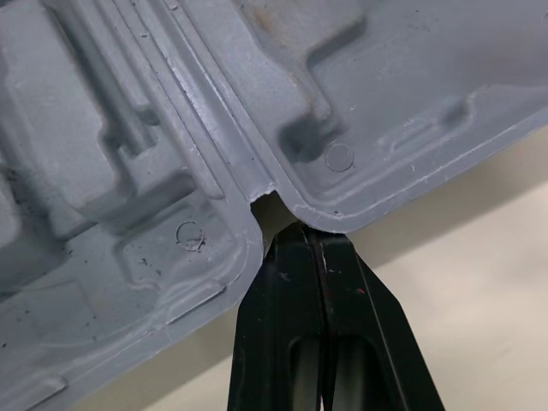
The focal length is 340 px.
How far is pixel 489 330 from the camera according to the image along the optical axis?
0.319 feet

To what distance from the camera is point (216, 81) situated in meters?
0.088

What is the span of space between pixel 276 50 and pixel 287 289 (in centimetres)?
6.6

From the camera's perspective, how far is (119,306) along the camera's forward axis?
0.318 feet

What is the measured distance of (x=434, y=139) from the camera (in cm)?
9.2

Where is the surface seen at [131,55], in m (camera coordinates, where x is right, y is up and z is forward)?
(-0.040, 0.041, 0.089)

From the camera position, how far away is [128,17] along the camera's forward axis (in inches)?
3.54

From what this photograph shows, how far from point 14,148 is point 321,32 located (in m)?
0.091

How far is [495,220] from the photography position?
0.098 meters

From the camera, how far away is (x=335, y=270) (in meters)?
0.071

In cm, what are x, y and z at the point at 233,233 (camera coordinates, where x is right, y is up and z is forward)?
(-1.1, -0.6, 8.4)

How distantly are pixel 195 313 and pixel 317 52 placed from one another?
3.12 inches

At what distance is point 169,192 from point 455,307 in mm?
90

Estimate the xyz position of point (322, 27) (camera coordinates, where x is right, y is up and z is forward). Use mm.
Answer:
(13, 51, 94)

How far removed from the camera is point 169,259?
99 mm

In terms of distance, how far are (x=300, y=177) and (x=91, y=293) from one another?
0.234ft

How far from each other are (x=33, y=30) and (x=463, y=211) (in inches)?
5.10

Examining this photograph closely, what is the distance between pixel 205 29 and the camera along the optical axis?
0.293 ft
